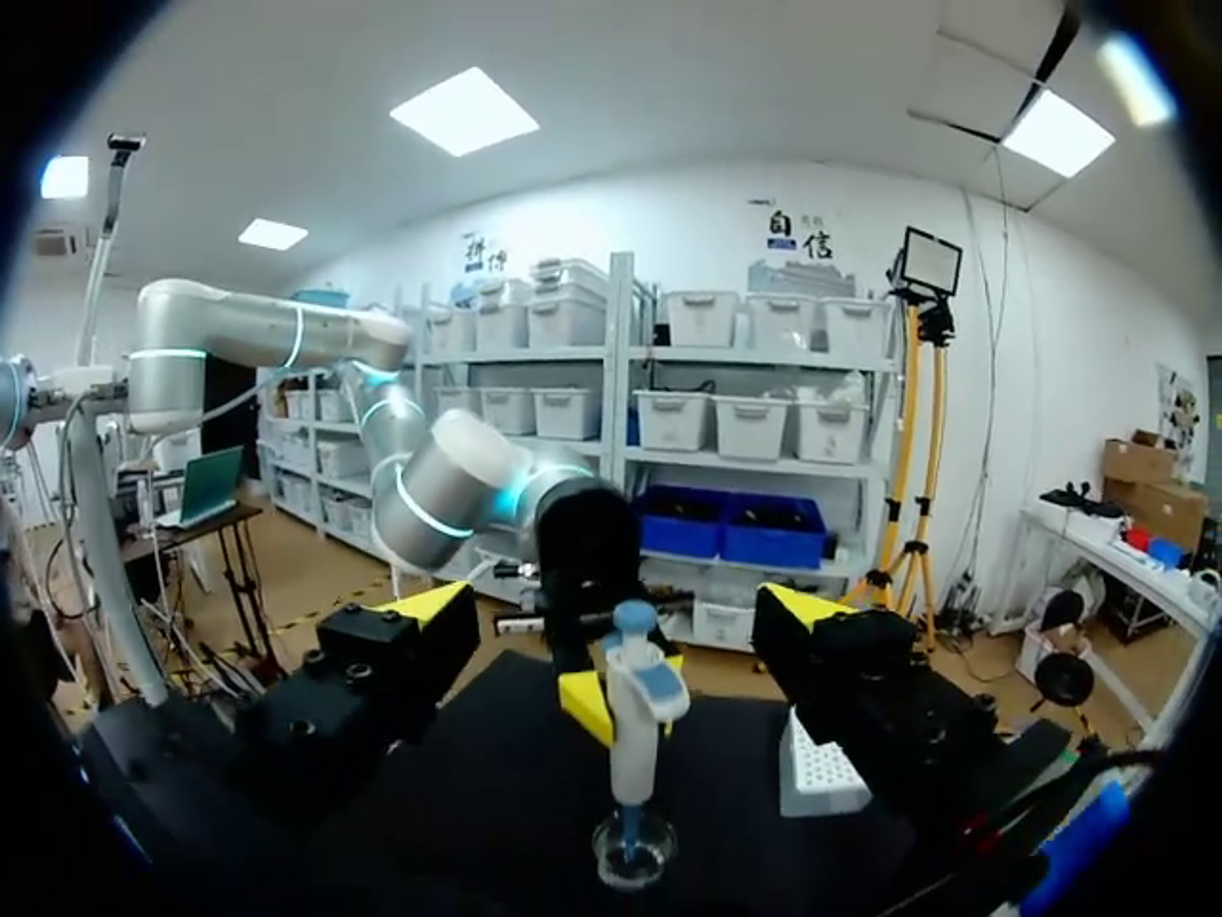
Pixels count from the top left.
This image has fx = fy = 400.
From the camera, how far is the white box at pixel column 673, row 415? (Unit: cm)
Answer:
Around 155.0 cm.
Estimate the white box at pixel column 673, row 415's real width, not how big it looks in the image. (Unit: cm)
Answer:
25.5 cm, roughly.
